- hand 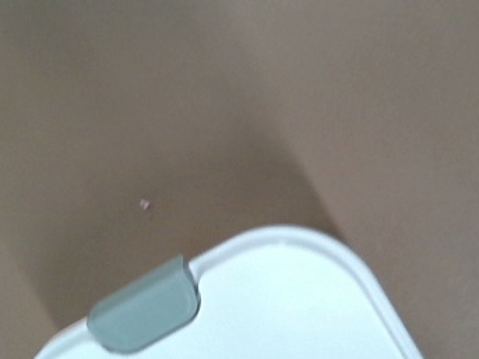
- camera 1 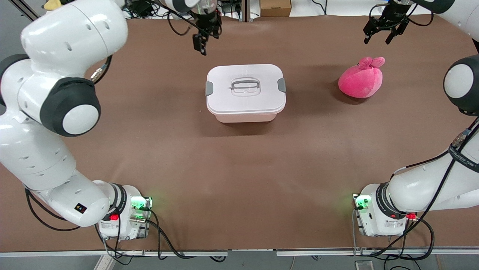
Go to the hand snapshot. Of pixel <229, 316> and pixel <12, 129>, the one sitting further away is pixel <12, 129>.
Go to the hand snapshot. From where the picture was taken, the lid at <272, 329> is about 11.5 in away.
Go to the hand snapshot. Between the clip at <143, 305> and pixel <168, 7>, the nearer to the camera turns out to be the clip at <143, 305>.
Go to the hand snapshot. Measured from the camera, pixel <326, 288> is 11.3 in away.
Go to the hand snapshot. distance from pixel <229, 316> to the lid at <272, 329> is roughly 1.0 in
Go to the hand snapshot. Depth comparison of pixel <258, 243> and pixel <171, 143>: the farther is pixel <171, 143>.
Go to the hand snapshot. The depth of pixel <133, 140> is 18.1 in.
